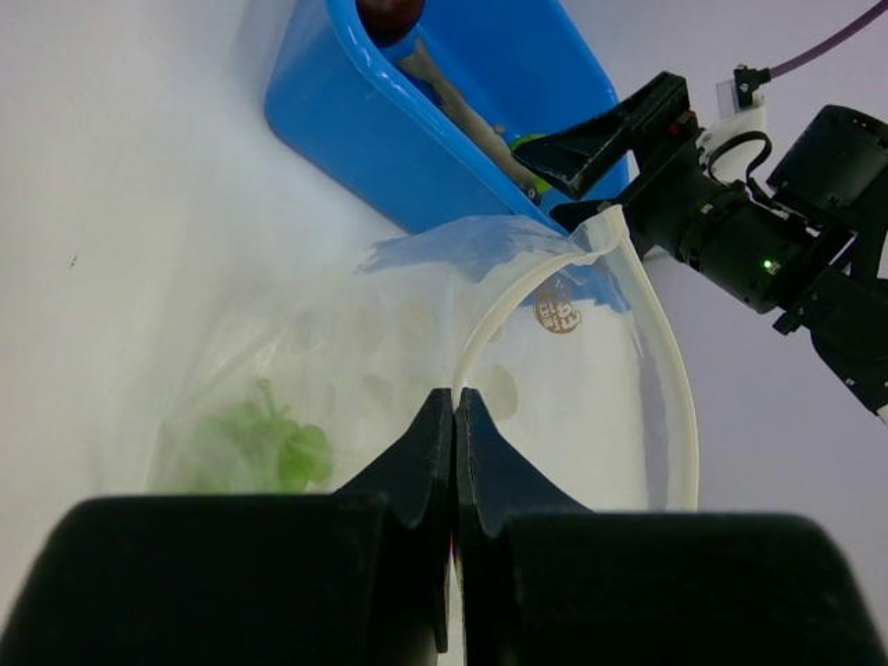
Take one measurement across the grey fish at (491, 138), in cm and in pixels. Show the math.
Real span ≈ 18.2 cm
Endpoints: (412, 54), (535, 185)
Span in the image = √((535 − 412)² + (185 − 54)²) = 180 px
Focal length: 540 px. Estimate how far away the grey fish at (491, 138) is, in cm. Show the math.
Distance = focal length × real span ÷ span in the image = 540 × 18.2 ÷ 180 = 54.6 cm
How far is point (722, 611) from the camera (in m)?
0.030
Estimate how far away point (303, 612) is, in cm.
3.0
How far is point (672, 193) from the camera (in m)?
0.365
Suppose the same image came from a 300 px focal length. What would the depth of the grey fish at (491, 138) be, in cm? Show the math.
Distance = focal length × real span ÷ span in the image = 300 × 18.2 ÷ 180 = 30.3 cm
